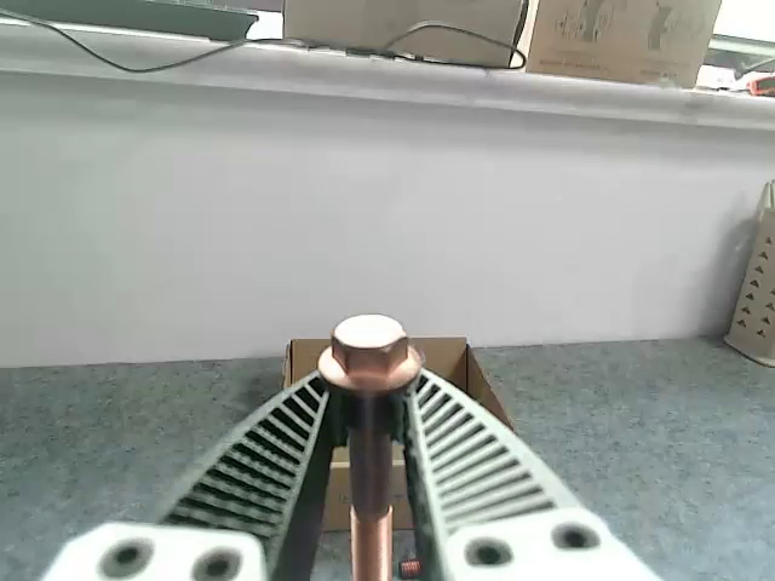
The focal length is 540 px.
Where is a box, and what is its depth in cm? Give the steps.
Location: (633, 41)
Opposite edges: (530, 43), (707, 43)
Apparent span = 707 - 530 = 177 px
Physical span ≈ 16.3 cm
Depth = focal length × physical span / apparent span = 540 × 16.3 / 177 = 49.7 cm
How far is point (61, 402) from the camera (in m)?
0.44
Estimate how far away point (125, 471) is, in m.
0.37
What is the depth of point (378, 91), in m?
0.42
